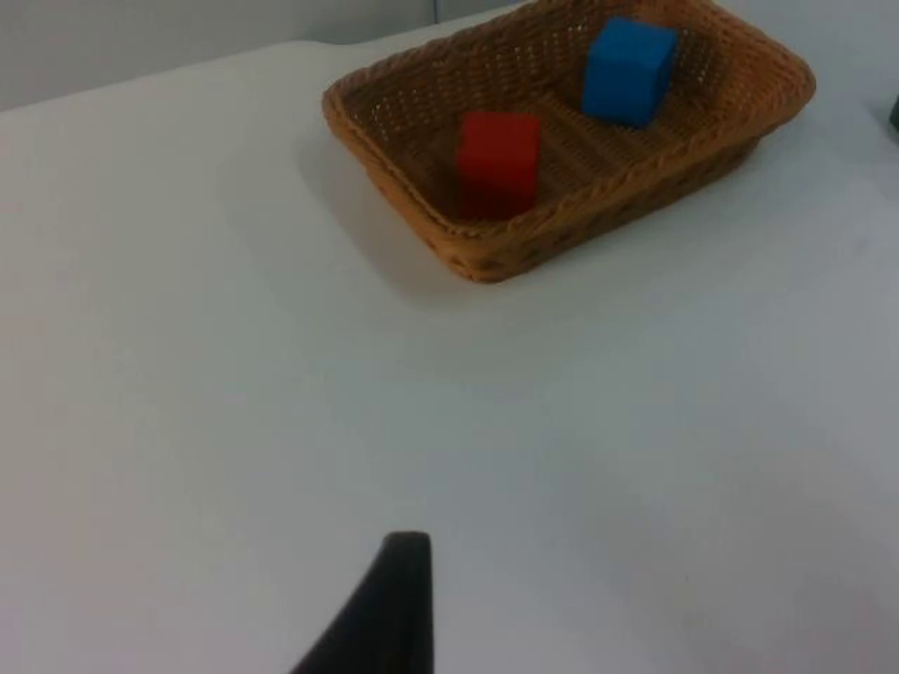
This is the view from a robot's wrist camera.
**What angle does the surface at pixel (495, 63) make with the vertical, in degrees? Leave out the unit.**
17

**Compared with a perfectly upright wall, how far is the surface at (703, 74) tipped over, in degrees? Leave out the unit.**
17

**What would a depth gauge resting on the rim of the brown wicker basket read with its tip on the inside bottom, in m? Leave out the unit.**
0.054

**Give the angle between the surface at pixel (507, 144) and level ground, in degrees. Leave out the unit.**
1

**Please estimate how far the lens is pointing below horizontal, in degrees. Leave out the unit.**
49

